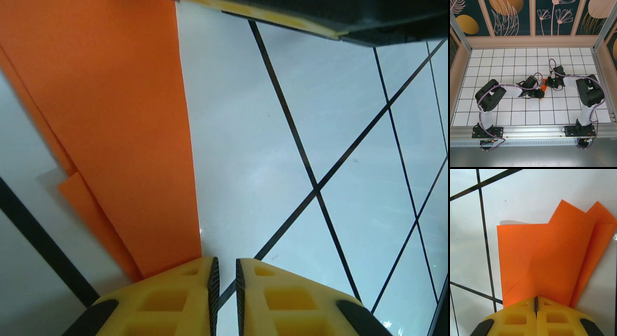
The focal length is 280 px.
Am I, at my fingertips, closer than 4.3 cm to the sheet @ (119, 105)? Write 1 for yes and 0 for no.
Answer: 0
